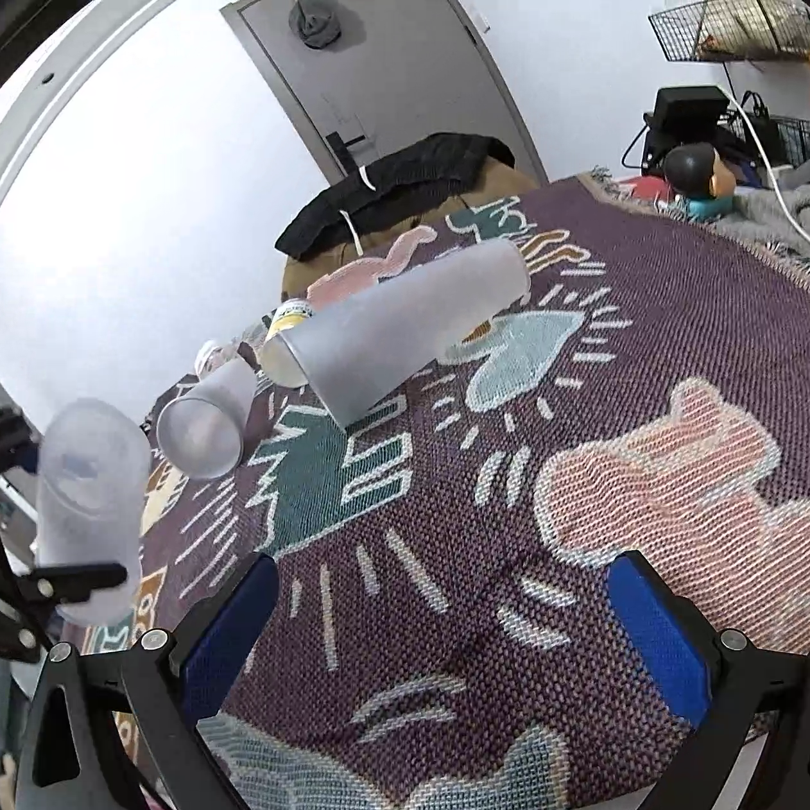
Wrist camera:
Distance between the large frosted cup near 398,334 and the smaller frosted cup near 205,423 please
approximately 197 mm
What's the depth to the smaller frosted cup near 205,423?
approximately 306 mm
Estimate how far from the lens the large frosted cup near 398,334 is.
approximately 255 mm
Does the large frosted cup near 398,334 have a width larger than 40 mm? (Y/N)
Y
